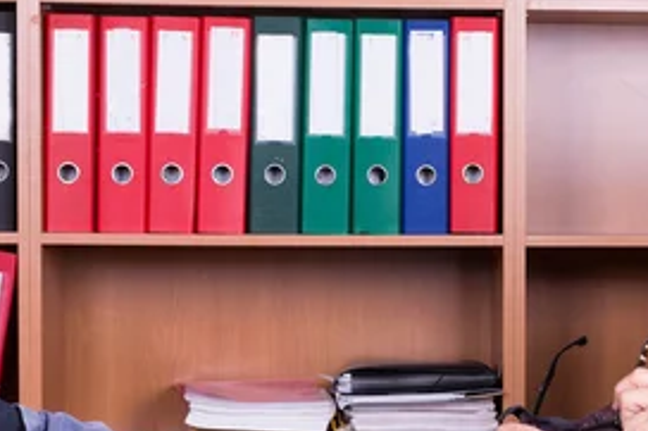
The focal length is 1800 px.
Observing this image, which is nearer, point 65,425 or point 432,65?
point 65,425

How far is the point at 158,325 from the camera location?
3.10m

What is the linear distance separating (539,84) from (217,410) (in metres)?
0.80

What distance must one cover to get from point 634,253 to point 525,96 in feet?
1.38

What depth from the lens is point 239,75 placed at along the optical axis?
9.25 feet

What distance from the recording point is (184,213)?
282cm

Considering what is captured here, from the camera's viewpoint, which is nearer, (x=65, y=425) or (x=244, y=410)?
(x=65, y=425)

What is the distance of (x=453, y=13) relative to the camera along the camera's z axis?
114 inches

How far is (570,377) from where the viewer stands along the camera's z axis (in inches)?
121

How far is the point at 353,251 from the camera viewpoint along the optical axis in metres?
3.08

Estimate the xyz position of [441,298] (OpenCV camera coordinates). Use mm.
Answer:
(203, 144, 3087)

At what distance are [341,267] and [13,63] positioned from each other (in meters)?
0.67

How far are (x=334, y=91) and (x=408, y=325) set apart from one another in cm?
49

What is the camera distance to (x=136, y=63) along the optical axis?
2826mm

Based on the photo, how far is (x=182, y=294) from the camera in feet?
10.2

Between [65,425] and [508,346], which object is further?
[508,346]

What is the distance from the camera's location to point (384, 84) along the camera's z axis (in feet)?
9.24

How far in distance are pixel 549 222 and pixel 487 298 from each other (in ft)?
0.56

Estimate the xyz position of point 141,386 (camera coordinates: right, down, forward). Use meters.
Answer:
(-0.31, 0.29, 3.10)

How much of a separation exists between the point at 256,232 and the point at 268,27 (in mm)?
321

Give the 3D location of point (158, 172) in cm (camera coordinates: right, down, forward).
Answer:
(-26, -7, 282)
